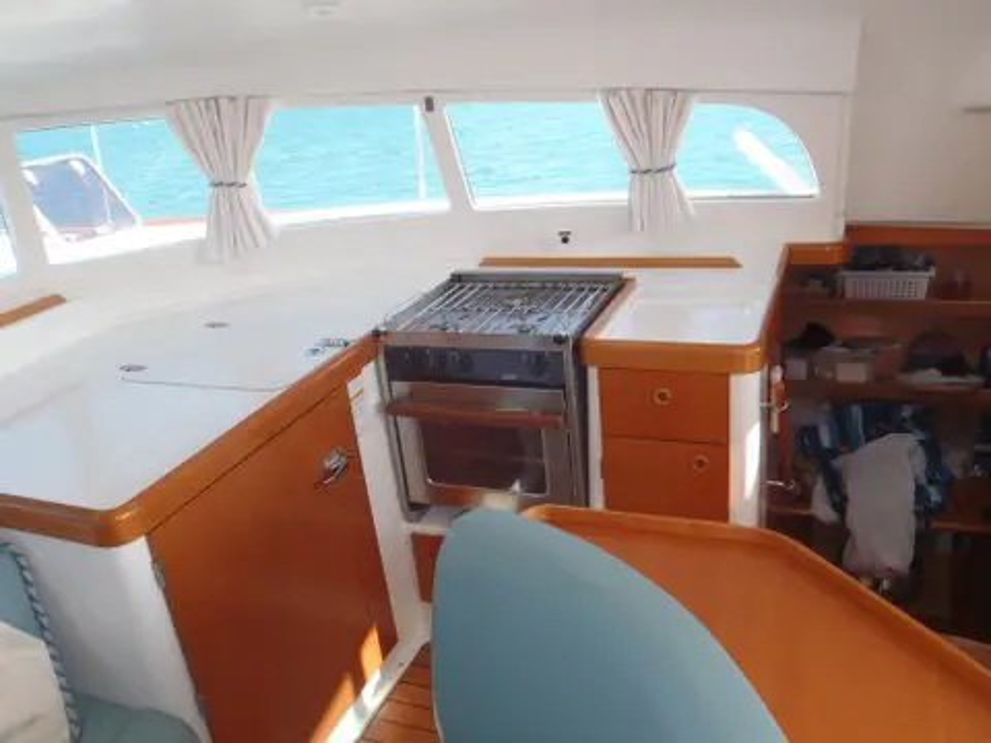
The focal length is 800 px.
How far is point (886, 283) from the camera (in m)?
2.433
